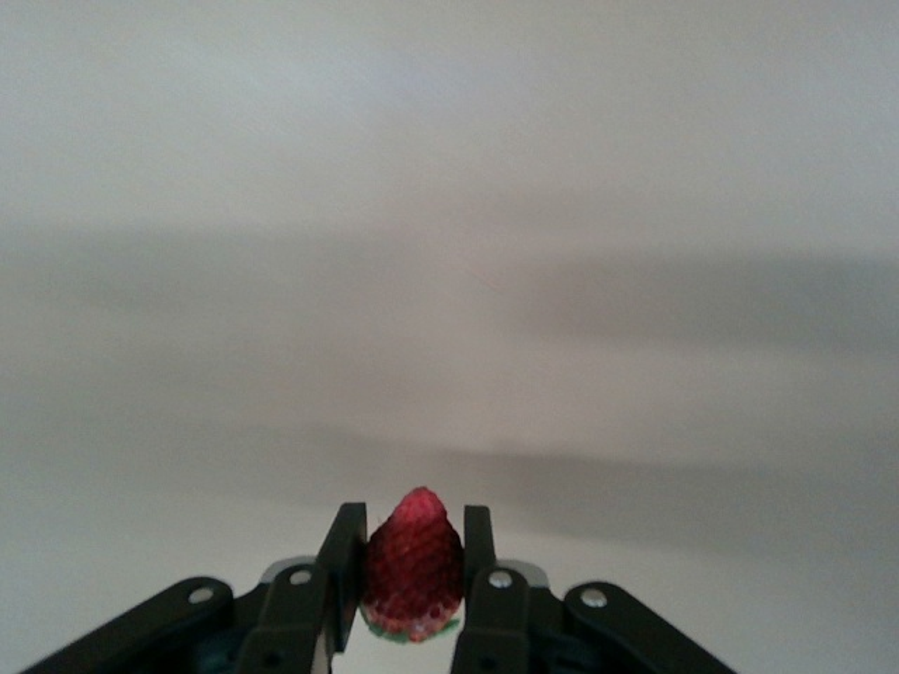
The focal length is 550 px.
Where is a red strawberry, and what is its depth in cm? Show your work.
Position in the image: (413, 553)
Edges: (409, 639), (420, 488)
Apparent size = √((420 − 409)² + (639 − 488)²) = 151 px
Real size ≈ 3.8 cm
Distance from the camera = focal length × real size / apparent size = 550 × 3.8 / 151 = 13.8 cm
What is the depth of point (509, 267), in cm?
19.2
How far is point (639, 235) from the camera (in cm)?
18.2
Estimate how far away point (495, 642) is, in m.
0.091
